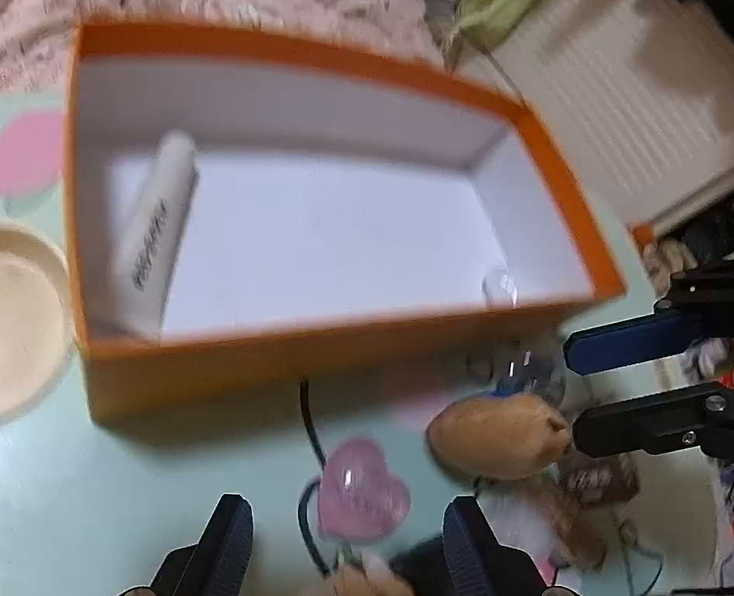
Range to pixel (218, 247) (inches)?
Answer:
Roughly 7.7 inches from the viewpoint.
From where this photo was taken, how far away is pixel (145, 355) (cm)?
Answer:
About 11.0 centimetres.
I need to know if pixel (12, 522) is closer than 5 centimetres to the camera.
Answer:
Nope
